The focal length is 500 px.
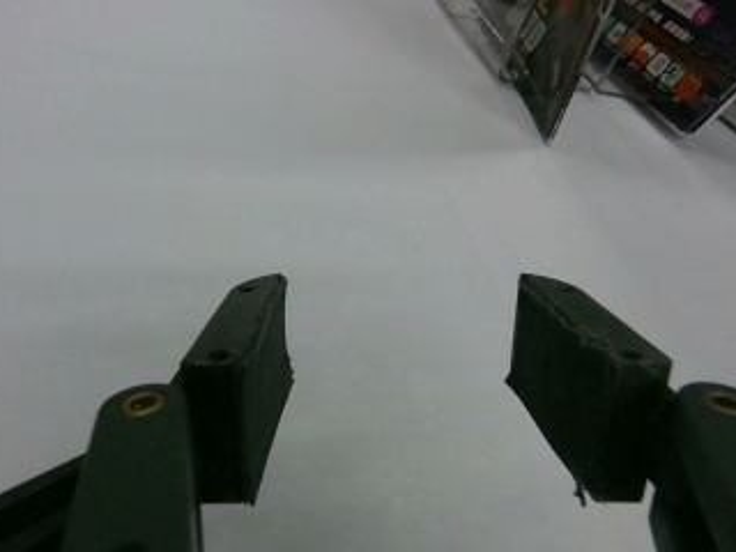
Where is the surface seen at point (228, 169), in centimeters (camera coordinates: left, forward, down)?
(5.6, 19.9, -4.3)

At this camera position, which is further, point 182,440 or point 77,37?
point 77,37

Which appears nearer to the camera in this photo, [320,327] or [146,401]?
[146,401]

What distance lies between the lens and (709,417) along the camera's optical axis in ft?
0.21

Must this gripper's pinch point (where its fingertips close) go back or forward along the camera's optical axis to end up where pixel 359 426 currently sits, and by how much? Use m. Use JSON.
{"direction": "forward", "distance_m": 0.031}

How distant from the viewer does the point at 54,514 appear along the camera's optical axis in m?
0.06

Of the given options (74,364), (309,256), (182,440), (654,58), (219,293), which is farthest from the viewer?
(654,58)

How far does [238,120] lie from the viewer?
22.2 centimetres

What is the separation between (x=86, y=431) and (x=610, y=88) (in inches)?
15.54

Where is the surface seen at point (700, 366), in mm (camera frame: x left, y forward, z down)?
(-136, 204, 37)

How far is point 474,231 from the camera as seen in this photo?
219 millimetres

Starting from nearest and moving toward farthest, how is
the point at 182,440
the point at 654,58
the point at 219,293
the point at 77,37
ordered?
1. the point at 182,440
2. the point at 219,293
3. the point at 77,37
4. the point at 654,58

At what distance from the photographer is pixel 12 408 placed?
12.0cm

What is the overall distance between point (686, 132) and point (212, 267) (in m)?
0.33

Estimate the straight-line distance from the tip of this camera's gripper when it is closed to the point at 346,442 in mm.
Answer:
50

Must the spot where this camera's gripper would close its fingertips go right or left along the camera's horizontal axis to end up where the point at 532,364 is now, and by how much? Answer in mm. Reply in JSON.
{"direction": "right", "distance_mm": 23}

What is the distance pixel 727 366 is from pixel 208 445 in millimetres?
221

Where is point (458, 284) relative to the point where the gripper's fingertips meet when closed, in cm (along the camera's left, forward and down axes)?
(-2.8, 8.2, -0.4)

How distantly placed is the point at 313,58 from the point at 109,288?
18.6 cm

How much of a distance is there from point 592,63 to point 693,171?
0.12m

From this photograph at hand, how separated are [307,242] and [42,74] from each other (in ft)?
0.44

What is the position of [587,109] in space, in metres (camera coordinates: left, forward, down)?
(-0.149, 0.339, -0.113)

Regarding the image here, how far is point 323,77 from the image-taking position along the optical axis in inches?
10.55

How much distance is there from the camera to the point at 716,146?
0.36 m

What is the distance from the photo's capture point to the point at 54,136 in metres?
0.18

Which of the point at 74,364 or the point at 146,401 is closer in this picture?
the point at 146,401

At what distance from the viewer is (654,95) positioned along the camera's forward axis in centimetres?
35.2
